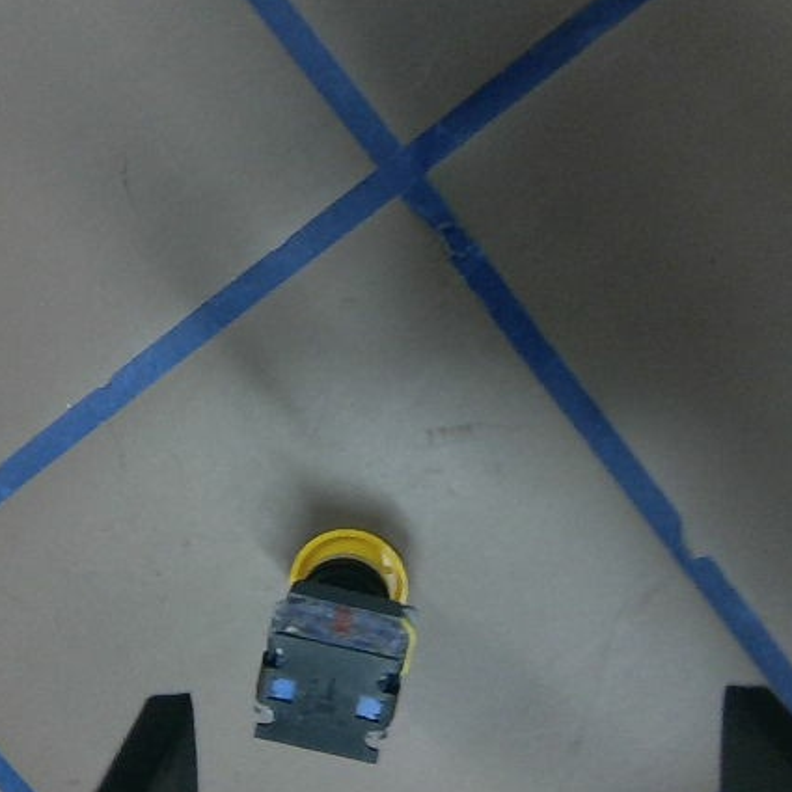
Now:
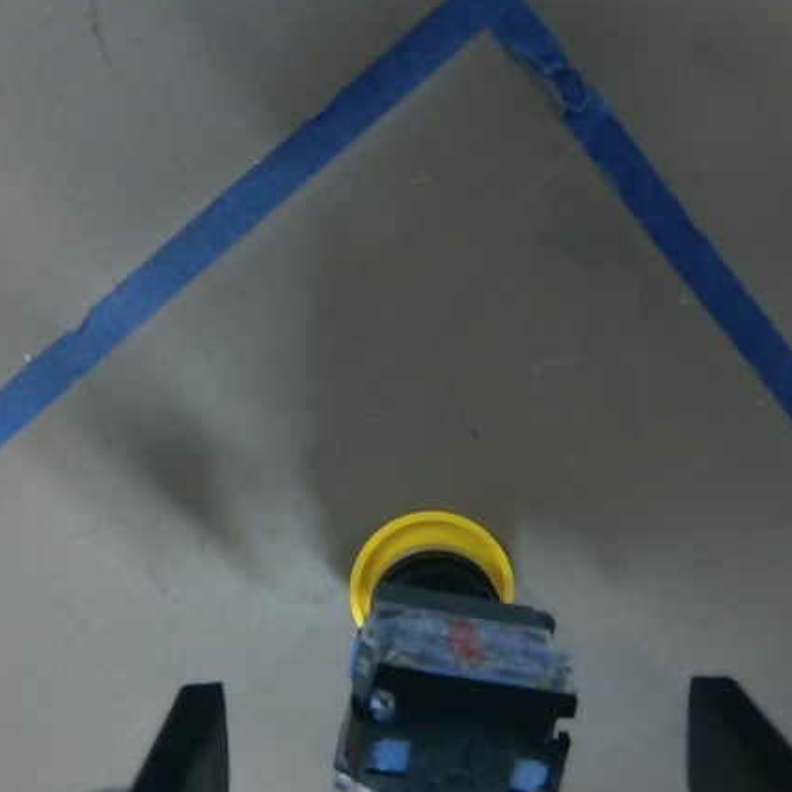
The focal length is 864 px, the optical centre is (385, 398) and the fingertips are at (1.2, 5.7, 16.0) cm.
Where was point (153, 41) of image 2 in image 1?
[165, 193]
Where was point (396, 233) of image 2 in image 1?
[329, 333]
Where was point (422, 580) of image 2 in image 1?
[329, 578]
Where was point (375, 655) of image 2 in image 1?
[279, 626]
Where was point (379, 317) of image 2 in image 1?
[315, 391]
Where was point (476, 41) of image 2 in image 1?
[390, 204]
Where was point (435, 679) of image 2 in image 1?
[313, 644]
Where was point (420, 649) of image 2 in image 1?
[307, 624]
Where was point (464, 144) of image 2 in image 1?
[380, 274]
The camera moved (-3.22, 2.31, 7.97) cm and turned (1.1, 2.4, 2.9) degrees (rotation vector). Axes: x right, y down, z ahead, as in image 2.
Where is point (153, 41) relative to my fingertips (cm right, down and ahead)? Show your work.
In image 1: (165, 193)
Lens distortion: small
Corrected for the turn = (165, 193) rotated by (-1.1, -2.4, -2.9) degrees = (117, 220)
Shift in y = 220 - 41 = 179 px
Pixels from centre = 220 - 398 = -178 px
Depth = (focal length * move down - pixels from centre * move ahead) / shift = (864 * 2.31 - (-178) * 7.97) / 179 = (1995.84 - (-1418.66)) / 179 = 3414.5 / 179 = 19.1 cm
Right of the camera = (x - centre x) * depth / focal length = (153 - 385) * 19.1 / 864 = -5.1 cm
Down from the camera = (y - centre y) * depth / focal length = (41 - 398) * 19.1 / 864 = -7.9 cm
Offset = (right, down, depth) - fingertips = (-5.1, -7.9, 19.1) - (1.2, 5.7, 16.0) = (-6.3, -13.6, 3.1) cm
Would closing now pinch that exact spot? no
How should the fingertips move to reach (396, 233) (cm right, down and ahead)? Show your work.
In image 1: (329, 333)
Lens distortion: small
Corrected for the turn = (329, 333) rotated by (-1.1, -2.4, -2.9) degrees = (290, 353)
Shift in y = 353 - 233 = 120 px
Pixels from centre = 353 - 398 = -45 px
Depth = (focal length * move down - pixels from centre * move ahead) / shift = (864 * 2.31 - (-45) * 7.97) / 120 = (1995.84 - (-358.65)) / 120 = 2354.49 / 120 = 19.6 cm
Right of the camera = (x - centre x) * depth / focal length = (396 - 385) * 19.6 / 864 = 0.2 cm
Down from the camera = (y - centre y) * depth / focal length = (233 - 398) * 19.6 / 864 = -3.7 cm
Offset = (right, down, depth) - fingertips = (0.2, -3.7, 19.6) - (1.2, 5.7, 16.0) = (-1.0, -9.4, 3.6) cm
Would closing now pinch that exact spot? no
